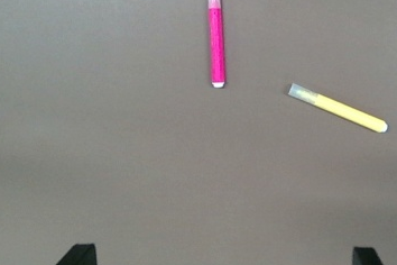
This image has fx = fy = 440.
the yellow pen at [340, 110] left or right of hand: Right
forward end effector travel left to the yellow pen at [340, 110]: 39.3cm
